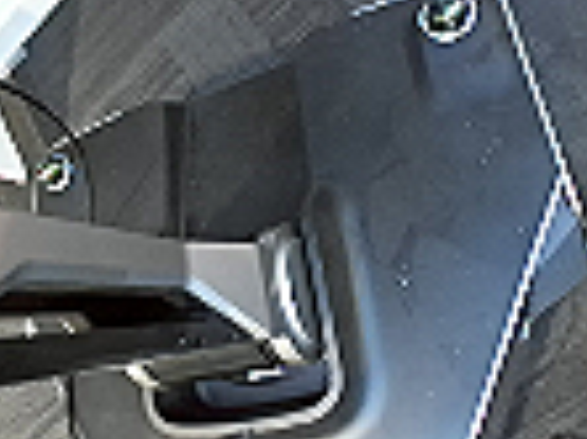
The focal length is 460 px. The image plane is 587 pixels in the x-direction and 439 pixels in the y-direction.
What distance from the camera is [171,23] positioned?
2.801ft

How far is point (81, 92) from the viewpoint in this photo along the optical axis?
0.922 meters

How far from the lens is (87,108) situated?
35.95 inches

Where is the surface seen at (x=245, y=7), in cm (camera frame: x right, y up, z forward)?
(-7.9, 35.9, 79.8)

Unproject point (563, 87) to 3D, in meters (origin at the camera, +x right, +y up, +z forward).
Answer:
(0.389, 0.191, 0.646)

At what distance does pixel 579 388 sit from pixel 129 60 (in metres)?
0.906

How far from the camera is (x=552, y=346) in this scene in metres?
0.598

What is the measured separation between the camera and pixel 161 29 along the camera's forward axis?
0.863 metres

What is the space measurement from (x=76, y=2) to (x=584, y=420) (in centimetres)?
112.4

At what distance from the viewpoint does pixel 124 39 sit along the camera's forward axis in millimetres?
893

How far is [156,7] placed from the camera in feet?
2.859

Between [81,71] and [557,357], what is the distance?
0.955 meters

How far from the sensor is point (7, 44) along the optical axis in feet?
2.957

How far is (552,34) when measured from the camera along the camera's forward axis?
0.660 m

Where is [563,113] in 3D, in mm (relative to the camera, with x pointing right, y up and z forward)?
(386, 152, 642)
